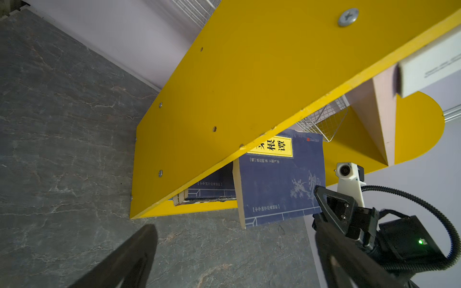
Horizontal direction the navy book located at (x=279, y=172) must be moved in the image to align with the gripper: left.
Looking at the yellow label, you'd find the gripper off to the left in this shot.
